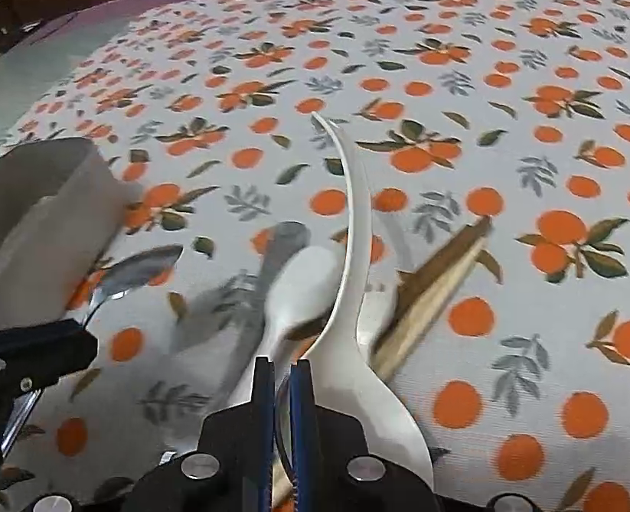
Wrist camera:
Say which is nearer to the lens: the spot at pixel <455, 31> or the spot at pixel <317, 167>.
The spot at pixel <317, 167>.
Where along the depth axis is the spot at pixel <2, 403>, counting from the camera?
11.9 cm.
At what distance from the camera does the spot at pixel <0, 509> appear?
17.3 cm.
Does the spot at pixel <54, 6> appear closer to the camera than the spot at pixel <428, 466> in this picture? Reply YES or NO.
NO.
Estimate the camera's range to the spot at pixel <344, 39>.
41.6 cm.
